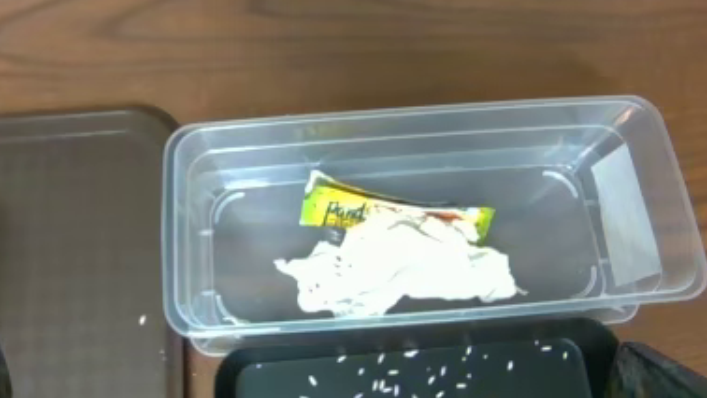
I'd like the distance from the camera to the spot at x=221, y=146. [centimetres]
39.6 cm

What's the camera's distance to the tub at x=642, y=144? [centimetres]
41.4 cm

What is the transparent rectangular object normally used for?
Storing food or small items

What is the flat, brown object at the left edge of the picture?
A tray

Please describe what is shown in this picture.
A clear plastic container holding a crumpled white item and a yellow-green wrapper rests on a wooden surface, beside a brown tray and a dark container with small white grains.

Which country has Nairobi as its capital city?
Nairobi is the capital city of Kenya.

